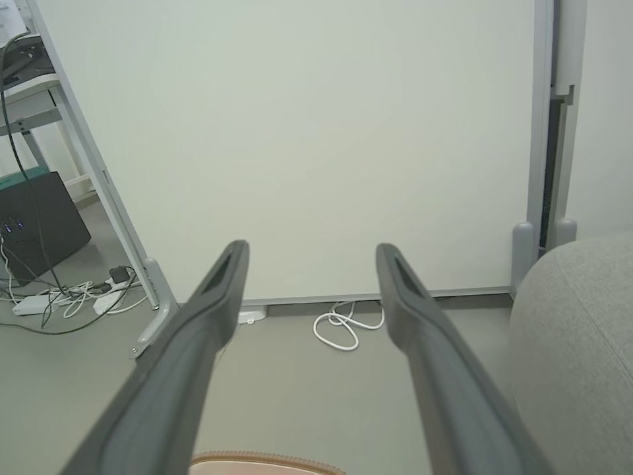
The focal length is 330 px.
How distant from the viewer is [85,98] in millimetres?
724

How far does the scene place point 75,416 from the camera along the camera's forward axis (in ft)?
2.490

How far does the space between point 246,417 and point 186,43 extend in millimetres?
773

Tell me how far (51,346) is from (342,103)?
3.954ft

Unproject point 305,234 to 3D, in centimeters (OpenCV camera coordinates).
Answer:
(-2.8, -0.7, 78.1)

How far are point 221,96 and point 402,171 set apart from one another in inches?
16.05

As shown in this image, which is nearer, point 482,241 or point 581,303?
point 581,303

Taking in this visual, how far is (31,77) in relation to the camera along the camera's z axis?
31.77 inches

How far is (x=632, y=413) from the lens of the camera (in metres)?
0.227

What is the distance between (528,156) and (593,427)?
0.503 metres

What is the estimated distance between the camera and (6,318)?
4.216 feet

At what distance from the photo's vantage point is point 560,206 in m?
0.639

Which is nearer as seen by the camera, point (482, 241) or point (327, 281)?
point (482, 241)

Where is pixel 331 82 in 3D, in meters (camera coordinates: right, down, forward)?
(0.028, -0.296, 0.614)

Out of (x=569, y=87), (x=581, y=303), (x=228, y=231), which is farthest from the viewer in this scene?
(x=228, y=231)

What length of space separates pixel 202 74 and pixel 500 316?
0.865 m

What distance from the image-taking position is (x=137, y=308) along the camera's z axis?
116.0 cm

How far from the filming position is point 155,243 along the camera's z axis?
0.886 meters

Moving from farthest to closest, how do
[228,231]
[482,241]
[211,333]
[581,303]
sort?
1. [228,231]
2. [482,241]
3. [581,303]
4. [211,333]

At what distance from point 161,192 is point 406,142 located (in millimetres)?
599

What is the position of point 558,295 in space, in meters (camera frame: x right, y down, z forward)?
(0.274, 0.066, 0.360)

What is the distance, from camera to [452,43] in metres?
0.547
